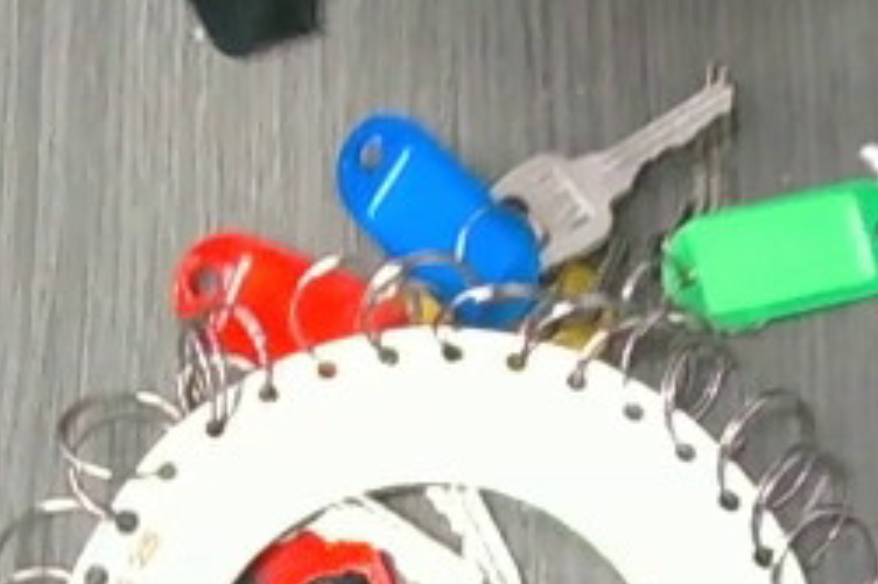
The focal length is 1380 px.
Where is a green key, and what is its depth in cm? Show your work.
Pixel: (827, 246)
Edges: (782, 199), (808, 307)
Span in pixels = sqrt((808 - 782)^2 + (307 - 199)^2) = 111 px
Physical span: about 2.1 cm
Distance from the camera = focal length * physical span / span in pixels = 1380 * 2.1 / 111 = 26.1 cm
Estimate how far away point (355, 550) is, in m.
0.249
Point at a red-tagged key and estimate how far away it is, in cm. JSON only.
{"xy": [260, 292], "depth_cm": 25.6}
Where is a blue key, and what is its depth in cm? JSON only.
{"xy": [407, 194], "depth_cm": 25.3}
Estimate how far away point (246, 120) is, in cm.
26.7
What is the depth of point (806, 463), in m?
0.250
